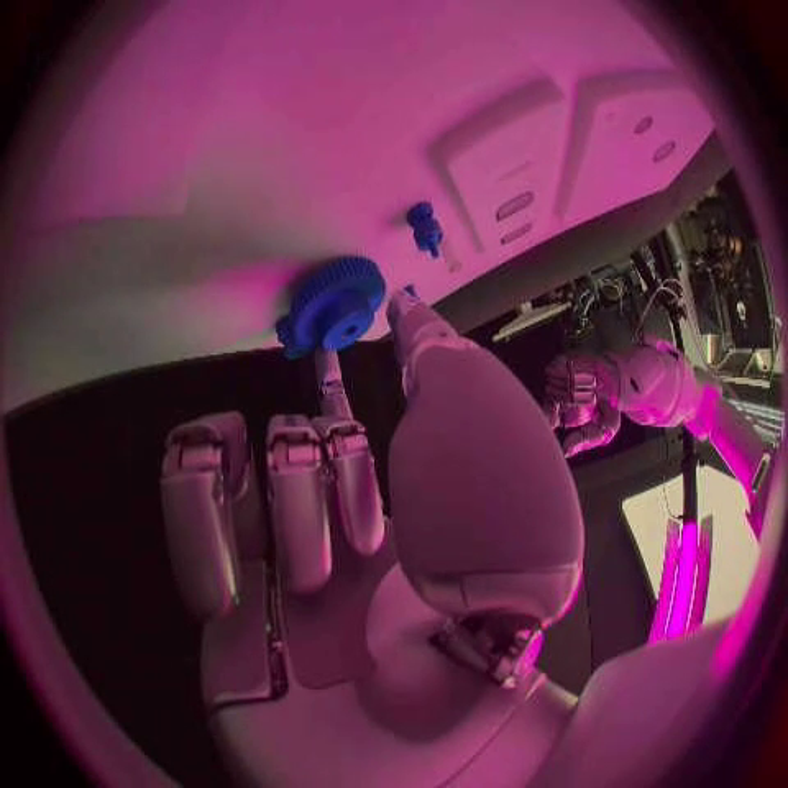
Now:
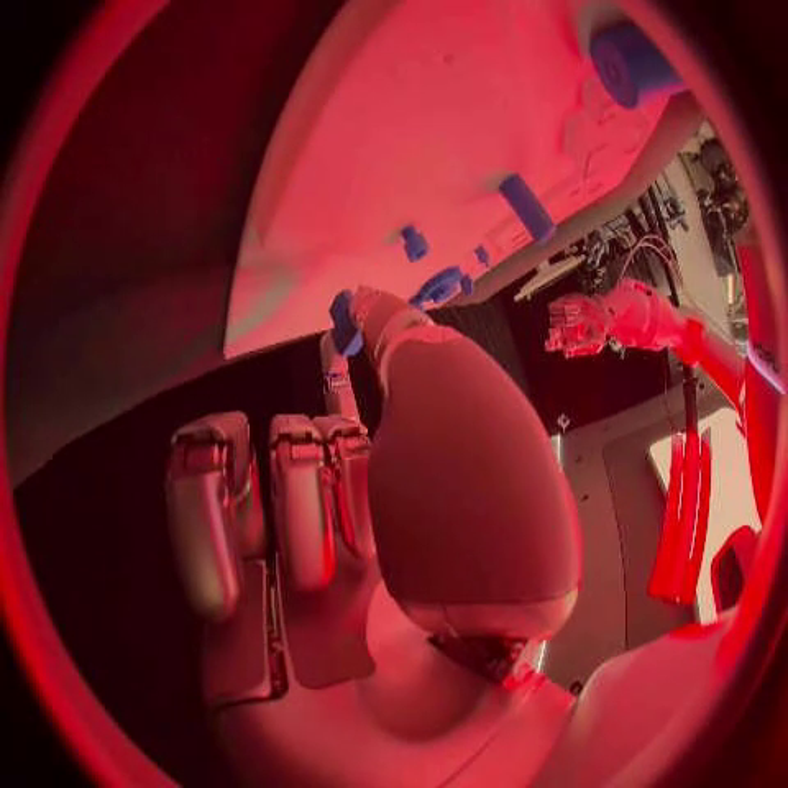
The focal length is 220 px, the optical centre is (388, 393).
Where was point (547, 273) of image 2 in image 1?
[528, 316]
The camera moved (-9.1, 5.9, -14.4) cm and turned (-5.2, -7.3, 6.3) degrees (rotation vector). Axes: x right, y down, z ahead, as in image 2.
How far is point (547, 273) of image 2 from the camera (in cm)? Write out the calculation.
In image 1: (528, 316)
Lens distortion: too large to triangulate
Estimated depth: about 123.4 cm
